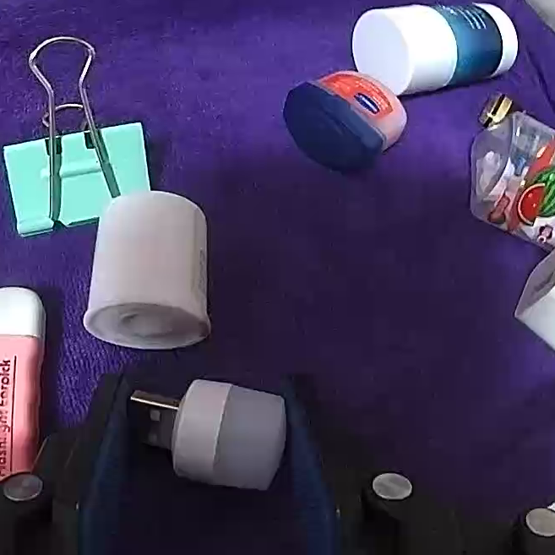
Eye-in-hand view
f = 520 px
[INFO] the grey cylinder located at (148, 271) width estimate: 27 millimetres
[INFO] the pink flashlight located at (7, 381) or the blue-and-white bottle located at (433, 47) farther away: the blue-and-white bottle
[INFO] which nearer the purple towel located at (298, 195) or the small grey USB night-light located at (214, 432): the small grey USB night-light
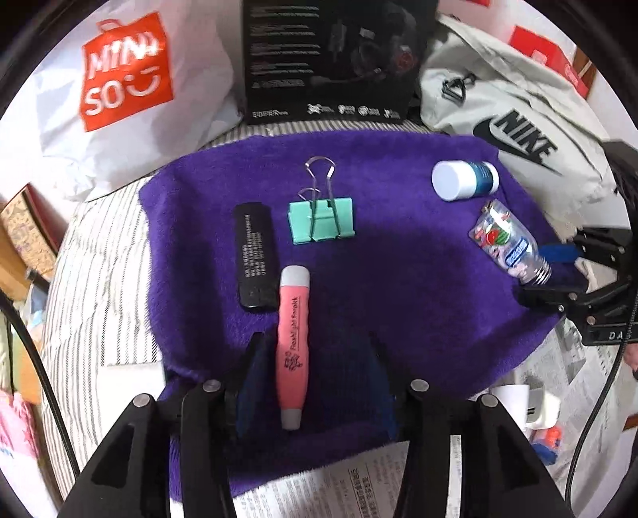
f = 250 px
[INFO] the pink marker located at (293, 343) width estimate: 16 millimetres
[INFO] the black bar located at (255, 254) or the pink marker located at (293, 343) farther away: the black bar
